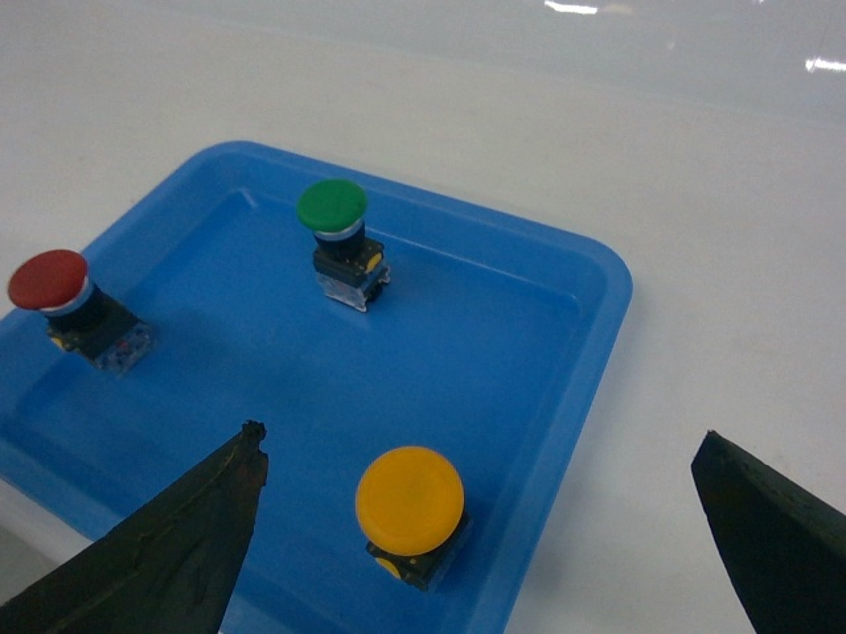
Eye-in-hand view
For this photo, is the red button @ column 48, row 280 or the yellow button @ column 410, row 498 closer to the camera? The yellow button.
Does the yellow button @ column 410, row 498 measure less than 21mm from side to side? No.
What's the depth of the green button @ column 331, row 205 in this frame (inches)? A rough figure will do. 11in.
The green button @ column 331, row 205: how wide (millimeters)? 38mm.
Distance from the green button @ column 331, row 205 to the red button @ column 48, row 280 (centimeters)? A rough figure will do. 15cm.
